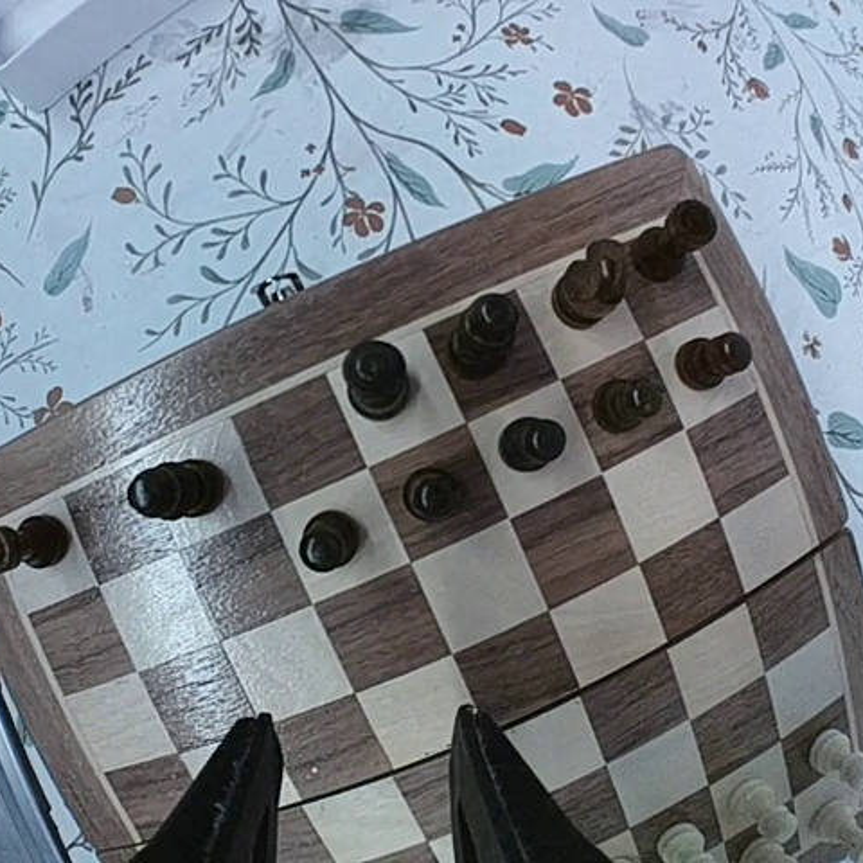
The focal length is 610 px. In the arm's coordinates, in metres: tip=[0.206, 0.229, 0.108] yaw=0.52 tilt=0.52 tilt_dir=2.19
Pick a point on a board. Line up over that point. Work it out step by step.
Board: at (488, 585)
Going straight down, the gripper lands at: (376, 629)
Gap right in the image ≈ 0.033 m
Gap up in the image ≈ 0.012 m
Image right, in the arm's axes = (cos(yaw), sin(yaw)) = (cos(0.52), sin(0.52)) = (0.868, 0.497)
Image up, in the arm's axes = (-sin(yaw), cos(yaw)) = (-0.497, 0.868)
Move = gap right × image right + gap up × image up = 0.033 × (0.868, 0.497) + 0.012 × (-0.497, 0.868) = (0.023, 0.027) m
New position = tip + move = (0.206, 0.229) + (0.023, 0.027) = (0.229, 0.256) m
Distance to move = √(0.023² + 0.027²) = 0.035 m
Lined up before the move (within 0.02 m)? 0.035 ≥ 0.02, so no
